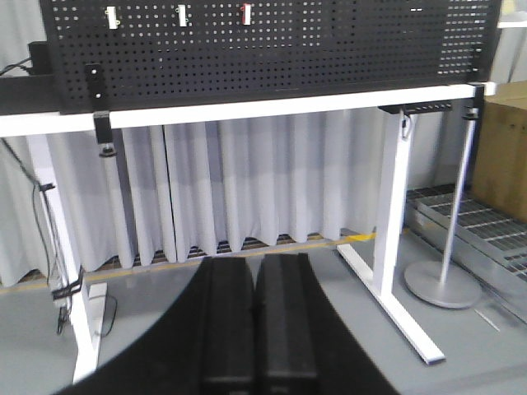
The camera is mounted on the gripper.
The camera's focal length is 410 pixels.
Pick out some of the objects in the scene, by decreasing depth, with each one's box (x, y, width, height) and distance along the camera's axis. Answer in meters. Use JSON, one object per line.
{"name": "cardboard box", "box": [472, 81, 55, 141], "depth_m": 1.702}
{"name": "white curtain", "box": [0, 0, 527, 286], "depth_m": 1.600}
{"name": "metal stand", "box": [404, 109, 78, 200], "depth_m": 1.573}
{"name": "gray wire rack", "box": [408, 186, 119, 95], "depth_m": 1.560}
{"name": "metal stand", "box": [338, 109, 107, 256], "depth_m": 1.510}
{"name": "metal stand", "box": [26, 135, 81, 248], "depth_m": 1.233}
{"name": "black pegboard", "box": [40, 0, 461, 113], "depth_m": 0.805}

